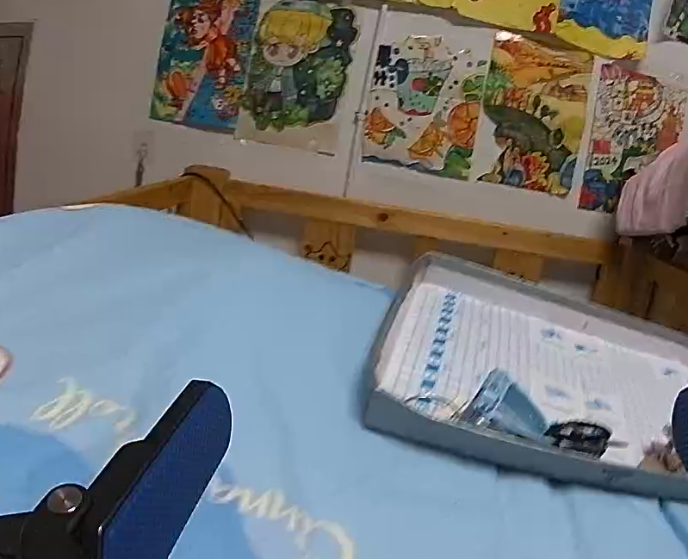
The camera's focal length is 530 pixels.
Which is the more distant of the spot at pixel (679, 47) and the spot at pixel (292, 488)?
Answer: the spot at pixel (679, 47)
Quick one: depth of the spot at pixel (439, 11) (cm)?
Answer: around 110.8 cm
What depth does the camera see the spot at pixel (362, 378) at (cm)?
Answer: around 39.9 cm
Depth-wise, which is further back, the spot at pixel (193, 264) or the spot at pixel (55, 88)?
Answer: the spot at pixel (55, 88)
I want to know how far the spot at pixel (78, 55) is from the camera. Use cm.
Answer: around 122.7 cm
